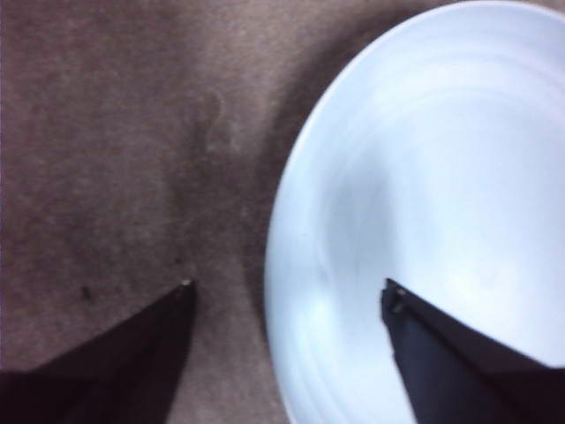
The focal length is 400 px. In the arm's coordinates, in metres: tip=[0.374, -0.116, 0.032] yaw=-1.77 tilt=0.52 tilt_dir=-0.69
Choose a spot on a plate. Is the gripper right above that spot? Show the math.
Plate: at (422, 181)
Where the gripper would land: (279, 302)
Error right in the image ≈ 0.060 m
Error up in the image ≈ 0.046 m
Image right, in the arm's axes = (cos(yaw), sin(yaw)) = (cos(-1.77), sin(-1.77)) = (-0.198, -0.980)
Image up, in the arm's axes = (-sin(yaw), cos(yaw)) = (0.980, -0.198)
Move = error right × image right + error up × image up = 0.060 × (-0.198, -0.980) + 0.046 × (0.980, -0.198) = (0.033, -0.068) m
New position = tip + move = (0.374, -0.116) + (0.033, -0.068) = (0.407, -0.184) m
Distance to move = √(0.033² + (-0.068)²) = 0.076 m
Lined up (within 0.02 m)? 0.076 ≥ 0.02, so no
